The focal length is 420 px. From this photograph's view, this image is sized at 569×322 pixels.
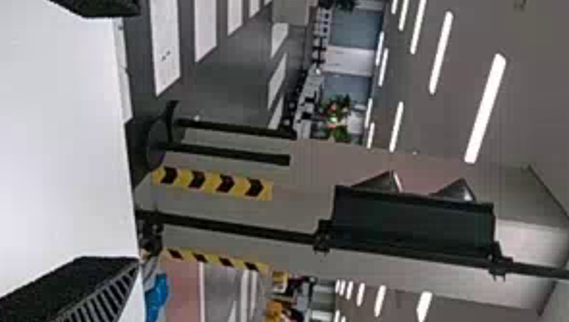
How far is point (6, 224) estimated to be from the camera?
500 millimetres

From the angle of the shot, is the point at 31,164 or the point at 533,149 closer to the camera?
the point at 31,164

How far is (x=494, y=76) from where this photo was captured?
13.243ft

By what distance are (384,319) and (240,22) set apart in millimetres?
5932

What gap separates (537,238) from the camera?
2.55m

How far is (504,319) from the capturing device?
3358 millimetres

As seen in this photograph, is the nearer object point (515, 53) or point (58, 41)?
point (58, 41)

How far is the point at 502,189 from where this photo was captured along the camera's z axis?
2865 mm

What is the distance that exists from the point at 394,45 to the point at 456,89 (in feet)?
19.82

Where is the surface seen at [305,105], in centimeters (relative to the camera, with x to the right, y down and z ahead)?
(55.1, -144.1, 1063.9)

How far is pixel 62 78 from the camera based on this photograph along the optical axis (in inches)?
21.72

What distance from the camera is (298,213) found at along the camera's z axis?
2.77 m

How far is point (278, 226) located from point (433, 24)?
5786 mm

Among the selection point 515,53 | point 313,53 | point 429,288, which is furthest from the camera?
point 313,53

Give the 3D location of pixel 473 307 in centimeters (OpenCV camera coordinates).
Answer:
(181.1, 140.2, 401.2)

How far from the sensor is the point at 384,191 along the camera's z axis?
189.0cm

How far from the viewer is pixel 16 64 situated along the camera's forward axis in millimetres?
471

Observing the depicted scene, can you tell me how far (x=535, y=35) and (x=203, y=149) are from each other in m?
2.84

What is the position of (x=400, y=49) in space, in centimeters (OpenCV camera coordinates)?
(281.4, -272.4, 992.4)

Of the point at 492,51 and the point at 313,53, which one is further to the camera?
the point at 313,53

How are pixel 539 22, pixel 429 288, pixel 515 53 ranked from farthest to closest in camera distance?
pixel 515 53
pixel 539 22
pixel 429 288

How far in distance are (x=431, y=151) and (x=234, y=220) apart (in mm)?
4189

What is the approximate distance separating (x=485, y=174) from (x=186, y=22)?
2.45 metres
